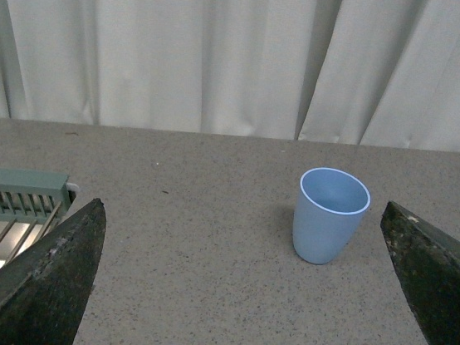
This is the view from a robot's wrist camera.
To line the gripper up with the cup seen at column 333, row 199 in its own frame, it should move 15 cm right and 20 cm down.
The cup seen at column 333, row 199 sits 36 cm from the gripper's fingertips.
